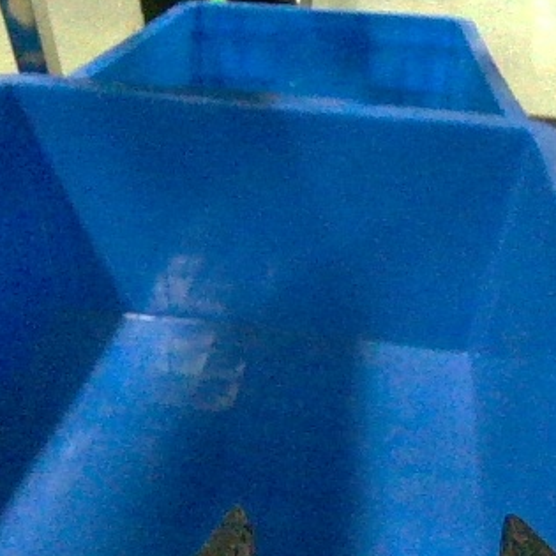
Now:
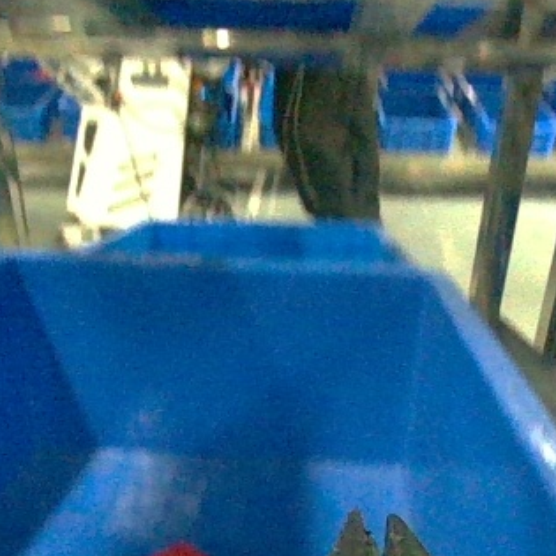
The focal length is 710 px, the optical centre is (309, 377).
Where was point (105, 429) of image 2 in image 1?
[130, 293]
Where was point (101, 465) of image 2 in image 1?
[128, 332]
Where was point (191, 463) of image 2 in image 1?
[227, 339]
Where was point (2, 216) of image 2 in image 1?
out of view
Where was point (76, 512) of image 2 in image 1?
[99, 395]
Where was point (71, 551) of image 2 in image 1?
[92, 447]
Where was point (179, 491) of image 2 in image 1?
[213, 372]
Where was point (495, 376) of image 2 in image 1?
out of view
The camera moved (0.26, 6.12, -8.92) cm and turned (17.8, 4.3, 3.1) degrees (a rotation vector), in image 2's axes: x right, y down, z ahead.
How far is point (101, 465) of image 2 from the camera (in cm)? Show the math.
In image 1: (128, 332)
Lens distortion: small
With the camera's turn undone = (128, 332) rotated by (-17.8, -4.3, -3.1) degrees = (67, 570)
Disparity in y = 570 - 465 = 105 px
Pixels from centre = 570 - 377 = 193 px
Depth = (focal length * move down - pixels from centre * move ahead) / disparity = (710 * 6.12 - 193 * (-8.92)) / 105 = (4345.2 - (-1721.56)) / 105 = 6066.76 / 105 = 57.8 cm
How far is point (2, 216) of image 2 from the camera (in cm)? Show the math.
In image 1: out of view, so can't triangulate
Estimated depth ≈ 92.4 cm
